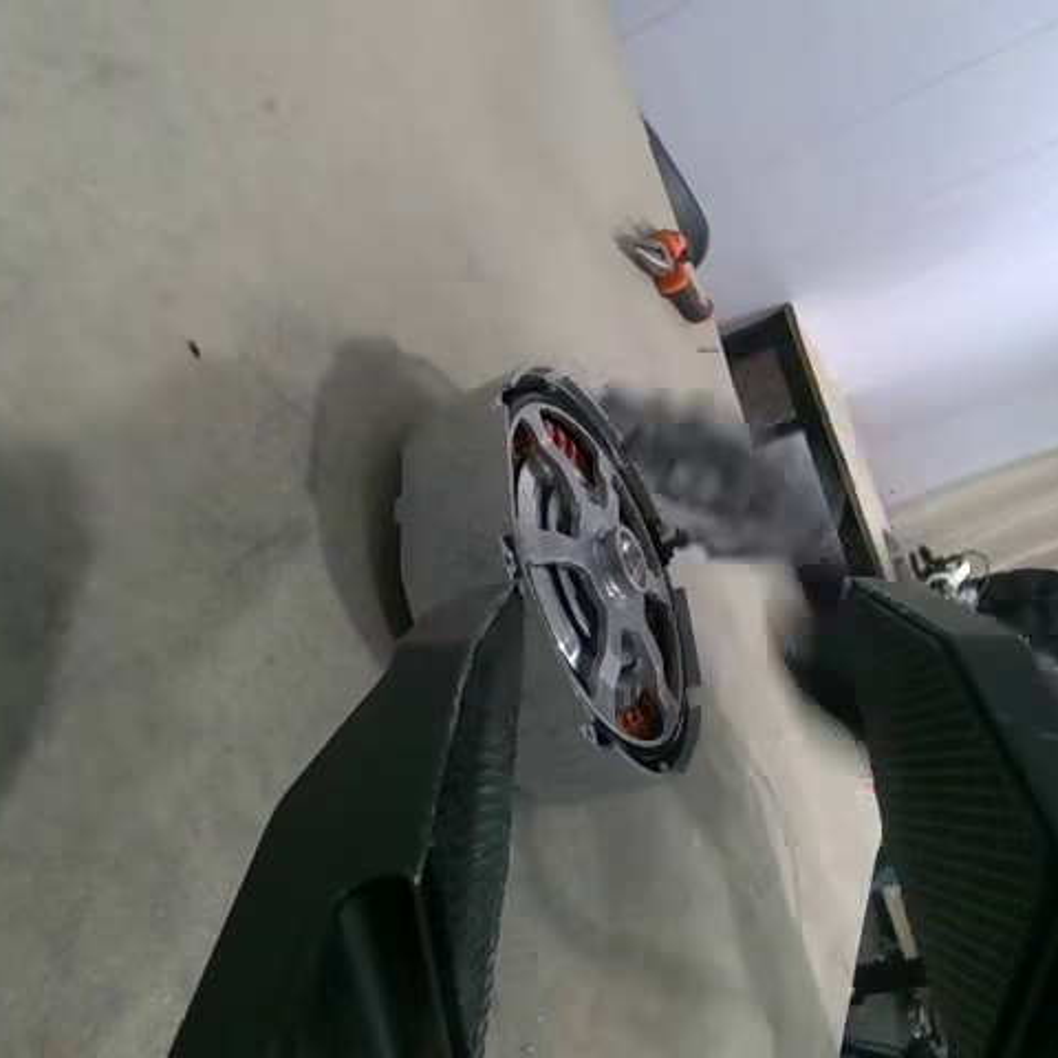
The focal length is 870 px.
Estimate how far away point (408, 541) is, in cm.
16.0
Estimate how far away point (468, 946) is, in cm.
7.3
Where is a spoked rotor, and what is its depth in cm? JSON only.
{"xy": [605, 578], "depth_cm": 17.5}
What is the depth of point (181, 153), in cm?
13.9
